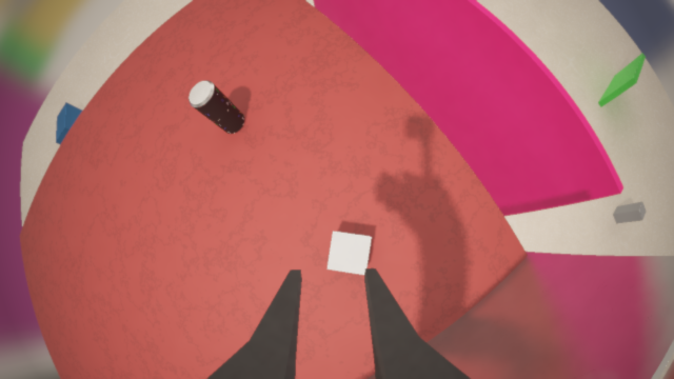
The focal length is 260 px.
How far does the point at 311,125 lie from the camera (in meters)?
0.475

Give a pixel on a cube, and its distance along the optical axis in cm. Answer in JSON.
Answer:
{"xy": [349, 253], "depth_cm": 37.1}

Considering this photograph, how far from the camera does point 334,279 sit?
422mm

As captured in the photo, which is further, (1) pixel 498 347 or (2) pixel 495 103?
(2) pixel 495 103

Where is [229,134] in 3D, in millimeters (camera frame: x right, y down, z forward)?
(-224, -115, 493)

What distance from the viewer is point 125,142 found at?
535 millimetres

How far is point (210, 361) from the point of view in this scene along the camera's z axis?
414mm

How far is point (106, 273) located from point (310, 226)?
23.98 inches

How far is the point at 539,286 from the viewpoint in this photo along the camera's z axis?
0.916 feet

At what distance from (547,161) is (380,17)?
613 mm

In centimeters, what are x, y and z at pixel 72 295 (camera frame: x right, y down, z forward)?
(-90.8, 36.3, 48.5)

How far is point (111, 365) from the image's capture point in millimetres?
431

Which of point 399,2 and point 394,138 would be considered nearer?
point 394,138

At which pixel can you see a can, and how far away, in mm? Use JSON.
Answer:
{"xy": [216, 106], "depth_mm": 388}

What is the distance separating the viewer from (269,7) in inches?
21.77

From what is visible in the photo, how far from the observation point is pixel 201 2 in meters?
0.604

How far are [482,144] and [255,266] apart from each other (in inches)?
26.08

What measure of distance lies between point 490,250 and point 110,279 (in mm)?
906

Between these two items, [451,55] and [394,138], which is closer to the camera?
[394,138]
